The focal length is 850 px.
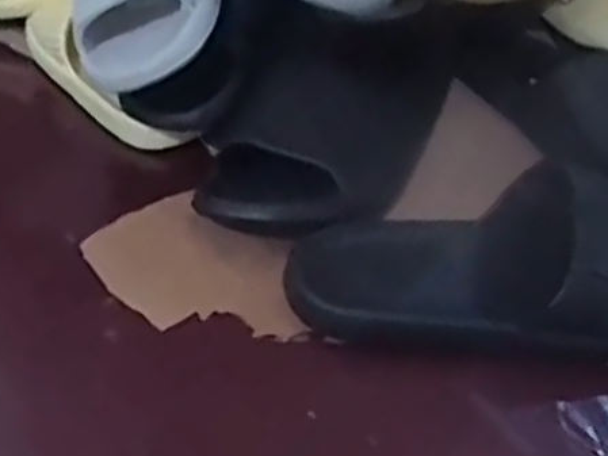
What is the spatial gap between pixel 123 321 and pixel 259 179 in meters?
0.135

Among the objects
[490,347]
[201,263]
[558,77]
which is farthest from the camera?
[558,77]

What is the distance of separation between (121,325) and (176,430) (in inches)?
3.27

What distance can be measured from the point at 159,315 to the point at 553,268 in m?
0.229

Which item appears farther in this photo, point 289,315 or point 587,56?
point 587,56

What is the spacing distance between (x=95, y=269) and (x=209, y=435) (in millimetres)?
141

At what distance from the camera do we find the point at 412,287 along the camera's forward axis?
1.628 feet

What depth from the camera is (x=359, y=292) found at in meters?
0.486

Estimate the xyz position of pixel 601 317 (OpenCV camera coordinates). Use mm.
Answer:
(170, 51, 476)

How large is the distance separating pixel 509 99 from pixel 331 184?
7.09 inches

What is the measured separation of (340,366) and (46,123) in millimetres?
344

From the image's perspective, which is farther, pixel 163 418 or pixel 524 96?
pixel 524 96

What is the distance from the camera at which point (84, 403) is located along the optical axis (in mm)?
450

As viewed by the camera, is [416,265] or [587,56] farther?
[587,56]

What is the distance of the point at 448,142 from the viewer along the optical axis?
0.675 metres

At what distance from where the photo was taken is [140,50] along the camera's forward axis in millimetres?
561

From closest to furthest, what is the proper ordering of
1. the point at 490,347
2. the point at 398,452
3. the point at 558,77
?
the point at 398,452 → the point at 490,347 → the point at 558,77

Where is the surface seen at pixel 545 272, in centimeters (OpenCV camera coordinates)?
(13.8, 2.6, 47.9)

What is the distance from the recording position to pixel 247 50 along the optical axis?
23.19 inches

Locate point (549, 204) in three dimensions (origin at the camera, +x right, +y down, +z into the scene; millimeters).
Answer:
(142, -13, 487)

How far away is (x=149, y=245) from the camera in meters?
0.533

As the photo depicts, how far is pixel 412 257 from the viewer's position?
50.6 centimetres

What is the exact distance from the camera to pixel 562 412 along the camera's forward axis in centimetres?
45.0
